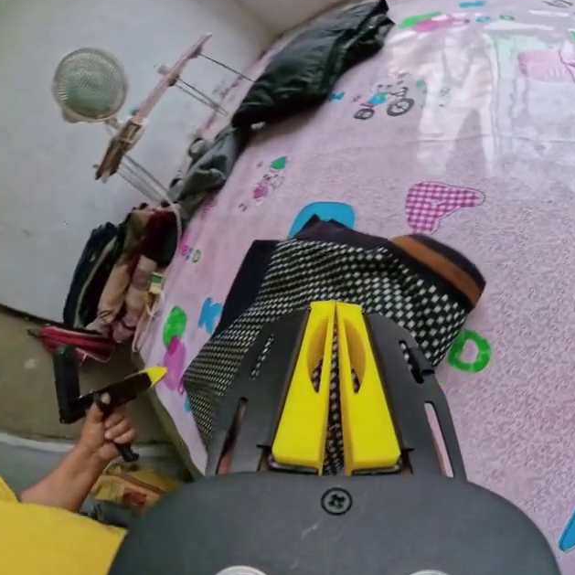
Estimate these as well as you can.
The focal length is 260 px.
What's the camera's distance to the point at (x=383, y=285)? 21.9 cm
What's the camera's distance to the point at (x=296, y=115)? 67.1 cm
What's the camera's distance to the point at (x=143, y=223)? 96.5 cm
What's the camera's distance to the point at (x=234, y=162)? 82.8 cm
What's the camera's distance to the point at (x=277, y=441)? 6.2 cm
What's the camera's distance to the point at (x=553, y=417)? 13.0 cm
